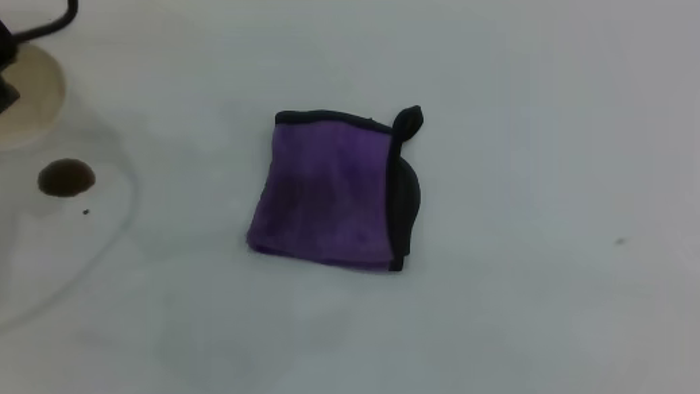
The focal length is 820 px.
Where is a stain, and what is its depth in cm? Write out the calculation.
Pixel: (65, 177)
Endpoints: (38, 177), (95, 177)
Apparent size = 95 − 38 = 57 px
Physical size ≈ 4.0 cm
Depth = focal length × physical size / apparent size = 820 × 4.0 / 57 = 57.5 cm
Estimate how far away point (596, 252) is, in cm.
55.8
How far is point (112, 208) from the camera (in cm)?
58.1
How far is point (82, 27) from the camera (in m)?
0.677
